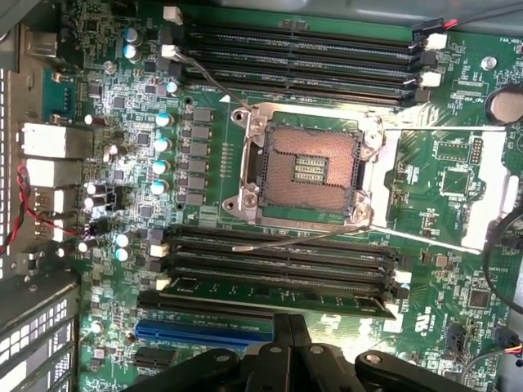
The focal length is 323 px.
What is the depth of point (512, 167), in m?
0.198
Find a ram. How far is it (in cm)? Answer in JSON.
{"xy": [278, 295], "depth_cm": 19.6}
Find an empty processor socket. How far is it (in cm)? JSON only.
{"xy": [310, 167], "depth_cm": 20.2}
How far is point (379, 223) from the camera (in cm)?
19.5
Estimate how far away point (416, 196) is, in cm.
20.4
